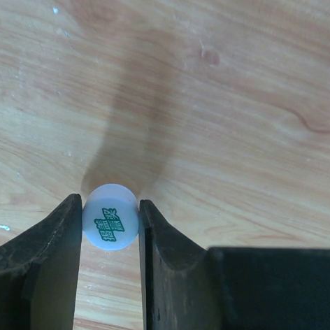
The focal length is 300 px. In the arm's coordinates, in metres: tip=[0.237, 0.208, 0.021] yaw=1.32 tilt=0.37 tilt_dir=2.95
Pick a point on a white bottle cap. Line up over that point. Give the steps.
White bottle cap: pixel (111, 222)
Going straight down, the gripper lands at: (110, 202)
Offset right in the picture ≈ 0.001 m
Offset up in the picture ≈ -0.001 m
Picture right, in the arm's axes = (cos(yaw), sin(yaw)) = (cos(1.32), sin(1.32)) = (0.248, 0.969)
Picture up, in the arm's axes = (-sin(yaw), cos(yaw)) = (-0.969, 0.248)
Move = offset right × picture right + offset up × picture up = 0.001 × (0.248, 0.969) + (-0.001) × (-0.969, 0.248) = (0.001, 0.001) m
Target = tip + move = (0.237, 0.208) + (0.001, 0.001) = (0.238, 0.209) m
Length of the move = √(0.001² + 0.001²) = 0.001 m
Already lined up (within 0.02 m)? 0.001 < 0.02, so yes
